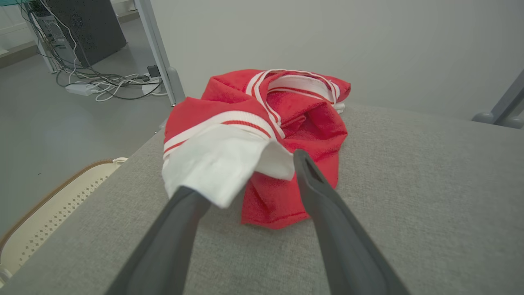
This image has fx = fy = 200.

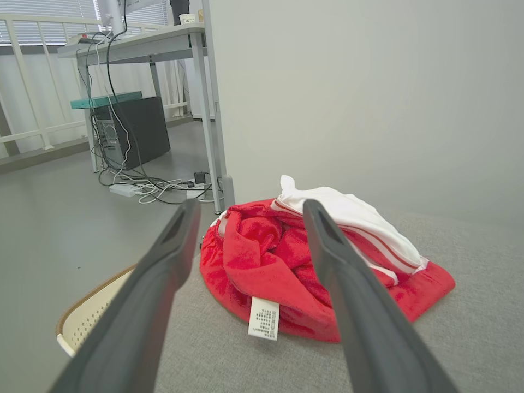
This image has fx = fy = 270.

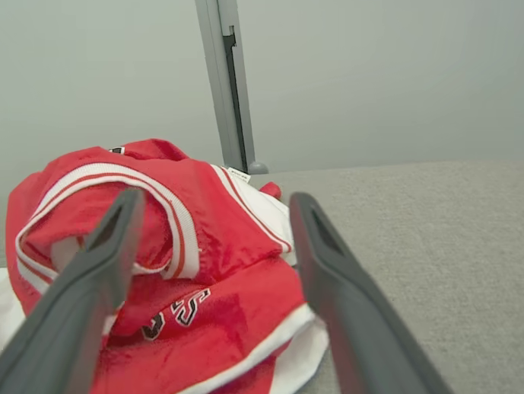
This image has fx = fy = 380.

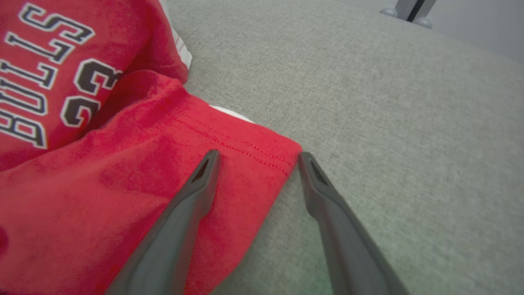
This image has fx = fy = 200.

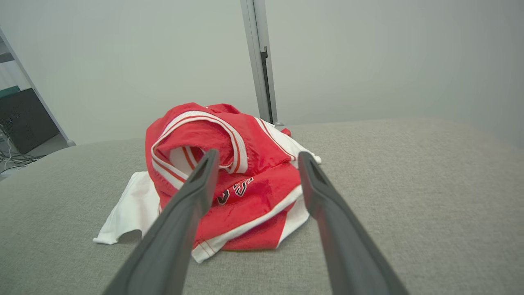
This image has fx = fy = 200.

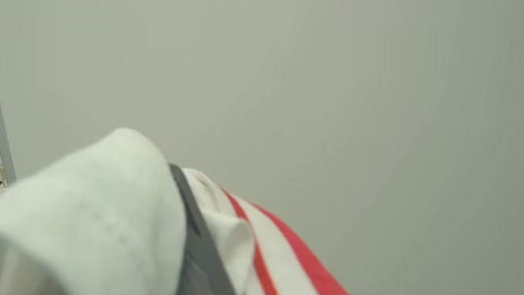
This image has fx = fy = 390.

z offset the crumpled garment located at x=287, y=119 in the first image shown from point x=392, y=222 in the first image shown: 48 mm
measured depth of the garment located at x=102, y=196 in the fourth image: 90 mm
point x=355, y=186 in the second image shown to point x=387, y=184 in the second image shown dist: 87 mm
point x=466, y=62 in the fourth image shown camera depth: 153 mm
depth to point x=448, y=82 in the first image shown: 456 mm
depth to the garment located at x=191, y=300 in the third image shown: 202 mm
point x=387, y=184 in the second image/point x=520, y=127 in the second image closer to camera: point x=520, y=127 in the second image
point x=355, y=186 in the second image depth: 769 mm
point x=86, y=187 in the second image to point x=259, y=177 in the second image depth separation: 771 mm
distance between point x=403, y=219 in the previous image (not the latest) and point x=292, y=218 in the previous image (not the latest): 113 mm
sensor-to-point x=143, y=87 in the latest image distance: 537 mm
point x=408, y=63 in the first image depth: 464 mm
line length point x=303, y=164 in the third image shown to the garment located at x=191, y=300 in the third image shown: 546 mm
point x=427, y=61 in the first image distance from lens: 446 mm
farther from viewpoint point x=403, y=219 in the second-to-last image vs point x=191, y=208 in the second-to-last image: point x=403, y=219 in the second-to-last image
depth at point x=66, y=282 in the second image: 936 mm
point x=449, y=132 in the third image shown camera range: 670 mm
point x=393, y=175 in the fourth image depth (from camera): 104 mm
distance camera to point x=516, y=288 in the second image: 273 mm
